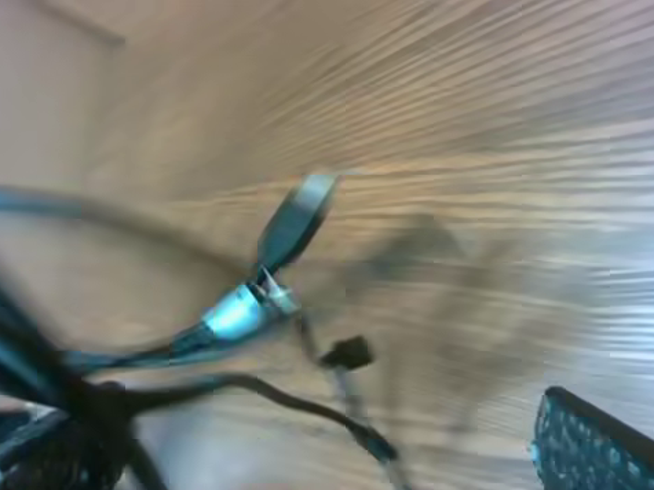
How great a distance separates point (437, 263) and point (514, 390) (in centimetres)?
8.6

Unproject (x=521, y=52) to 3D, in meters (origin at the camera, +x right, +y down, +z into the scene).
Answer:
(0.118, -0.116, 0.265)

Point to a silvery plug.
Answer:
(236,313)

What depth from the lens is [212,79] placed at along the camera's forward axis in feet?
1.91

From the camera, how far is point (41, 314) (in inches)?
35.26

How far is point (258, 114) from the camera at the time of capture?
48.0 cm

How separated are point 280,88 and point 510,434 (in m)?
0.37

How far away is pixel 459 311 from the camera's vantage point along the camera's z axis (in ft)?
0.86

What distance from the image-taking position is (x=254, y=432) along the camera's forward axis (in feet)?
1.24

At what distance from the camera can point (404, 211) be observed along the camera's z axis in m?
0.31

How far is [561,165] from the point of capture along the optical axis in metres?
0.23

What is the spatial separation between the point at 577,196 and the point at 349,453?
21.5 centimetres

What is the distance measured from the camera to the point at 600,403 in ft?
0.65

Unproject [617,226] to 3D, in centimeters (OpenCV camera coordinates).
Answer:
(14.0, -0.9, 20.9)

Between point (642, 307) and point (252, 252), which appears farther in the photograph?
point (252, 252)

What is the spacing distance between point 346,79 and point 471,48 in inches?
4.77

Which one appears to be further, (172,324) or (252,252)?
(172,324)

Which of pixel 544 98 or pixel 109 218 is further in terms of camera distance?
pixel 109 218
